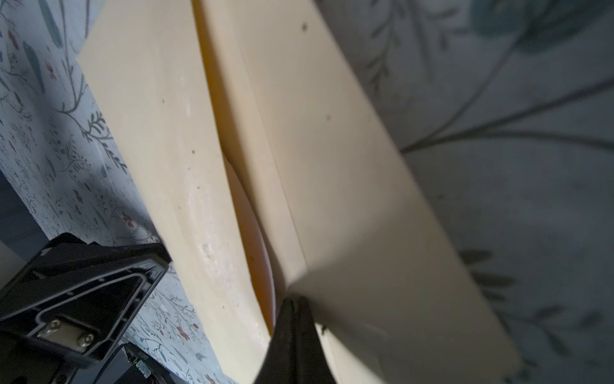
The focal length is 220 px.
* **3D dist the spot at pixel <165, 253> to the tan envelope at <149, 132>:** 81mm
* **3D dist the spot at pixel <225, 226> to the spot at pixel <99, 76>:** 97mm
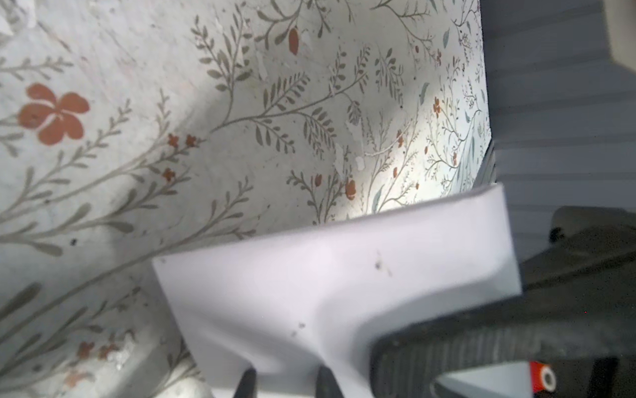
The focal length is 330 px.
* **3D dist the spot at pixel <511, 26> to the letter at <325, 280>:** 567mm
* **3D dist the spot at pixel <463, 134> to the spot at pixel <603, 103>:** 247mm
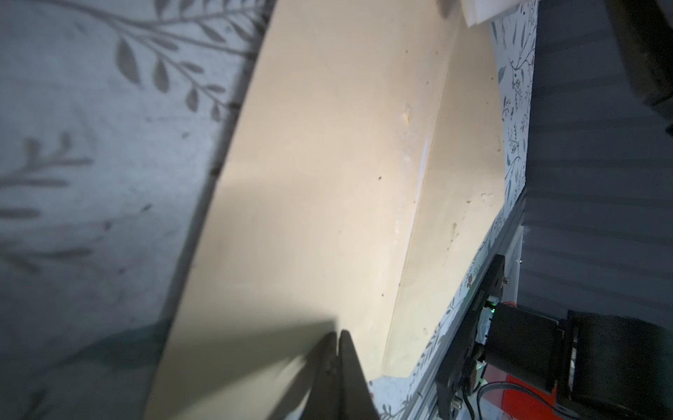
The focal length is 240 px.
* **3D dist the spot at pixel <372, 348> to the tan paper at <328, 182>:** 85mm
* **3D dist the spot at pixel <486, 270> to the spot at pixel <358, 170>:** 279mm
